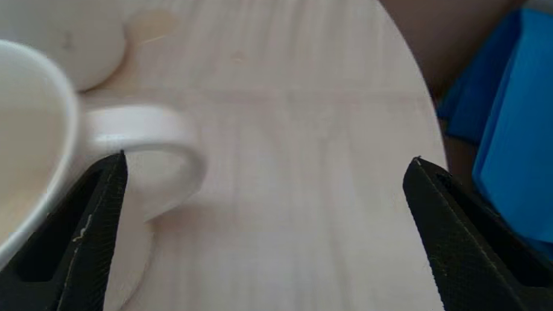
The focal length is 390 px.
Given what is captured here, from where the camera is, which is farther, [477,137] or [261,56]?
[477,137]

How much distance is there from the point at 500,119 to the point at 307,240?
1.124 feet

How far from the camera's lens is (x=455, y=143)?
581mm

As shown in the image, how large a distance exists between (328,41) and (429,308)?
16.4cm

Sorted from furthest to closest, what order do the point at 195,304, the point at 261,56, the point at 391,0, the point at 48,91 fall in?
the point at 391,0, the point at 261,56, the point at 195,304, the point at 48,91

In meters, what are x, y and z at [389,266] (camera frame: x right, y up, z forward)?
(0.053, -0.053, 0.185)

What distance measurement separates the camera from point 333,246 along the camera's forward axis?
189 millimetres

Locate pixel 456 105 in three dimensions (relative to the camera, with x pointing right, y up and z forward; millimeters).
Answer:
(248, 68, 568)

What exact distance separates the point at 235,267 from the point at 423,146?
12.0cm

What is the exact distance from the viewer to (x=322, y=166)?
0.21m

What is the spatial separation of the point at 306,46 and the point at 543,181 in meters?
0.34

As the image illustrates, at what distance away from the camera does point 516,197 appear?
439mm

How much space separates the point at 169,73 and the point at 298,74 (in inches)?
3.10

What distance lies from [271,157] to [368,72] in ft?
0.27

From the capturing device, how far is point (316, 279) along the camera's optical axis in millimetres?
181

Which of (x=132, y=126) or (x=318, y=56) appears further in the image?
(x=318, y=56)

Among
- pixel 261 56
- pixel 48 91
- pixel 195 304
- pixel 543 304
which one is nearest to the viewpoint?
pixel 543 304

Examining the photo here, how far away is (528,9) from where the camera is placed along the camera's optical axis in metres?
0.45

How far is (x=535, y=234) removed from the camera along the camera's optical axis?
0.44m

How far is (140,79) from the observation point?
23.3 cm

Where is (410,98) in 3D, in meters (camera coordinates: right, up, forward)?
(0.077, 0.033, 0.234)

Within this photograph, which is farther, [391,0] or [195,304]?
[391,0]

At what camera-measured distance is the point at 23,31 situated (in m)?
0.19
